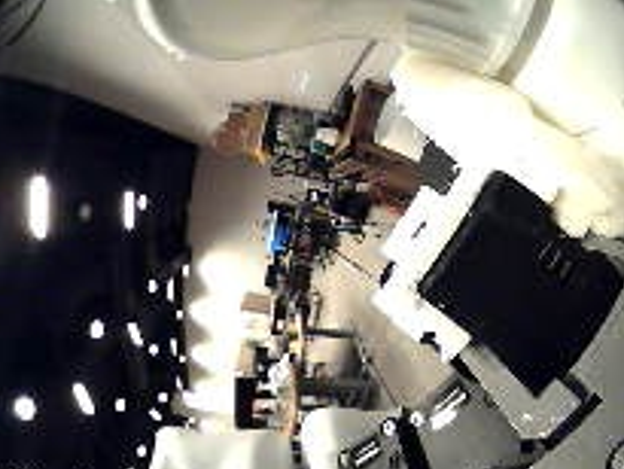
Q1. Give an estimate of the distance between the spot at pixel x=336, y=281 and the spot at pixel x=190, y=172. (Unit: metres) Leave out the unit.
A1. 4.97

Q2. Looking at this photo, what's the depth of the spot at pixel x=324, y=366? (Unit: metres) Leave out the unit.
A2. 3.34

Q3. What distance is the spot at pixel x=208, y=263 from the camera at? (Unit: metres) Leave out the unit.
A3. 5.90

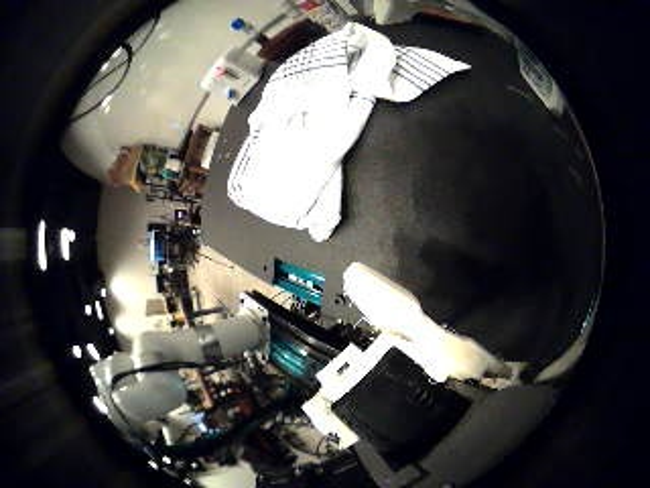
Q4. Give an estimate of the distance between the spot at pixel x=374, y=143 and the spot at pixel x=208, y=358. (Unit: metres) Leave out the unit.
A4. 0.48

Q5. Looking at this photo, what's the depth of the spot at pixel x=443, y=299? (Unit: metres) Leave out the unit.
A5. 0.11

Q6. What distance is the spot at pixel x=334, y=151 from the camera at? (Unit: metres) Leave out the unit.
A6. 0.15

